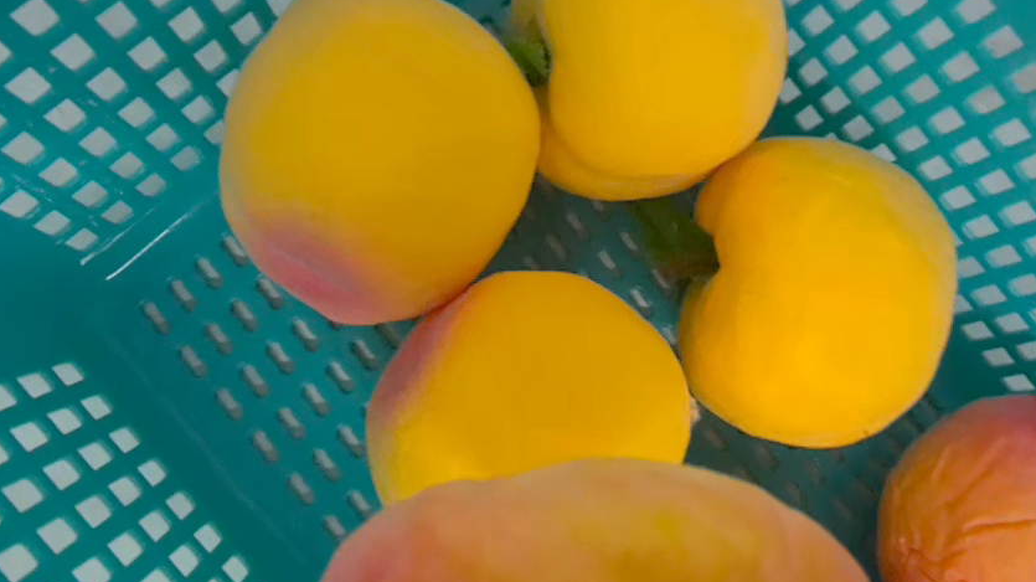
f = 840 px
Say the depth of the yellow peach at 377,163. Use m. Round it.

0.18

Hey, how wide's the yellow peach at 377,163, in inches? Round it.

3

